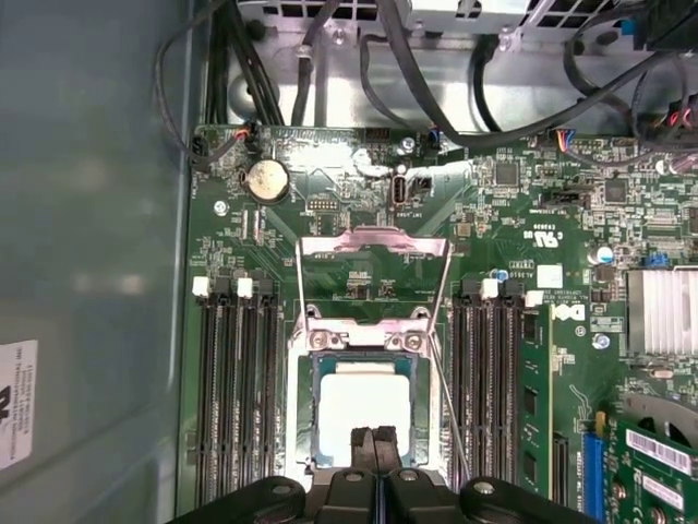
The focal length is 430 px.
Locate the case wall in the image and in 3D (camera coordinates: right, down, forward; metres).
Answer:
[98,274], at (-0.083, 0.002, 0.142)

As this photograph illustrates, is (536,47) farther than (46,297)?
Yes

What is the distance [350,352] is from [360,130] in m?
0.114

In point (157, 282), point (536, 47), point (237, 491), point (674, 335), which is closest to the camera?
point (237, 491)

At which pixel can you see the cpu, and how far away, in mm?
(360, 396), 207 mm

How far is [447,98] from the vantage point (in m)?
0.241

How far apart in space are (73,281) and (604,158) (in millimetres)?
247

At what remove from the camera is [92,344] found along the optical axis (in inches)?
5.48

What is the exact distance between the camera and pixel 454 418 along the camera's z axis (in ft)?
0.699

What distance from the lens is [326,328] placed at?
21.3 centimetres

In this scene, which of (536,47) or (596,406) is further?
(536,47)

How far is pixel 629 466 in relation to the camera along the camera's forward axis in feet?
0.615

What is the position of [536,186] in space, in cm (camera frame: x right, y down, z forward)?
(9.9, -4.3, 22.5)

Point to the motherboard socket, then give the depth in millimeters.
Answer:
(310, 426), 212 millimeters

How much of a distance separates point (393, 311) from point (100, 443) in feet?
0.443

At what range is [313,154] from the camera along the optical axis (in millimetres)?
223

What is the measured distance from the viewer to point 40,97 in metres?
0.113

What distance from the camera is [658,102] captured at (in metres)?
0.241

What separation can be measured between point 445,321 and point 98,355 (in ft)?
0.500

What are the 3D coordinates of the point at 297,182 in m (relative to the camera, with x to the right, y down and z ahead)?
(-0.026, -0.044, 0.222)
